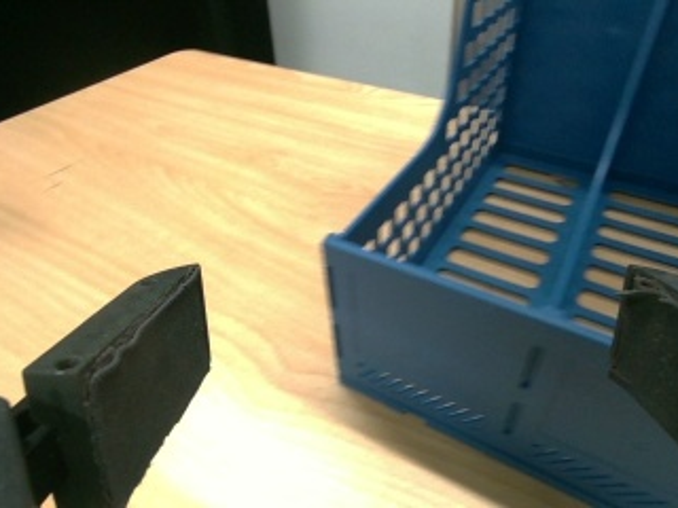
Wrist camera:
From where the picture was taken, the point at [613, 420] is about 15 cm away.
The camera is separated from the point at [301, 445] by 21 cm.
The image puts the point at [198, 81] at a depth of 56 cm.
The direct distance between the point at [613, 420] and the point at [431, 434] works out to 8 cm.
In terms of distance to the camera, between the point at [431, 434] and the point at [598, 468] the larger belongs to the point at [431, 434].
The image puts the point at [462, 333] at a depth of 16 cm.
